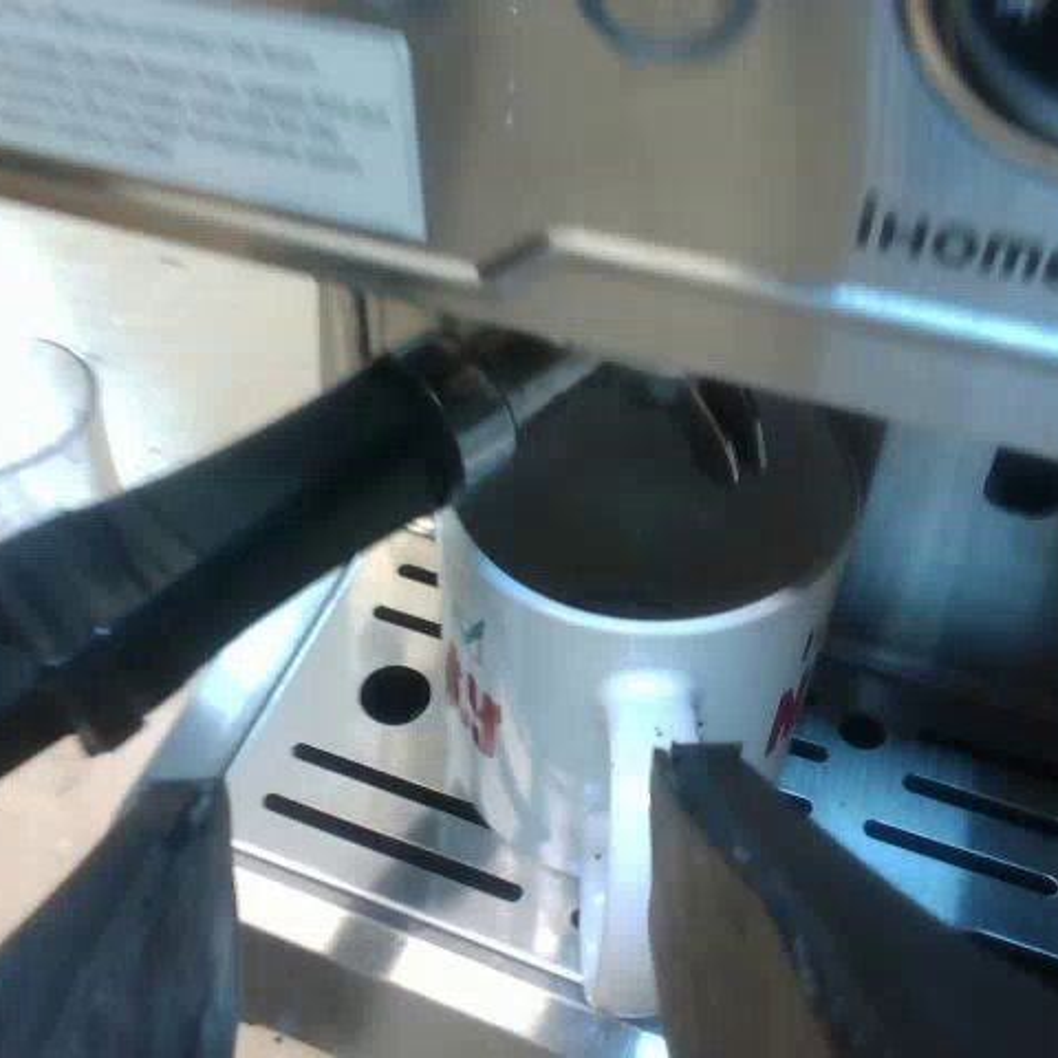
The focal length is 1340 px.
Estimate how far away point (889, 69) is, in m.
0.13
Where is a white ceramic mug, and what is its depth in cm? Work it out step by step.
Position in the image: (567, 693)
Edges: (444, 635), (787, 734)
Size in pixels = sqrt((787 - 444)^2 + (734 - 635)^2) = 357 px
Real size: about 7.3 cm
Distance = focal length * real size / size in pixels = 1340 * 7.3 / 357 = 27.4 cm
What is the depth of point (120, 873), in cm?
10.3
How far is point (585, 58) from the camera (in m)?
0.14
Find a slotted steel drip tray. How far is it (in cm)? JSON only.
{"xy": [977, 805], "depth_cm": 32.0}
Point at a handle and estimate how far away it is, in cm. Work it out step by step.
Position in the image: (644, 704)
Edges: (614, 1012), (653, 671)
Size in pixels = sqrt((653 - 614)^2 + (1012 - 671)^2) = 343 px
Real size: about 6.3 cm
Distance = focal length * real size / size in pixels = 1340 * 6.3 / 343 = 24.6 cm
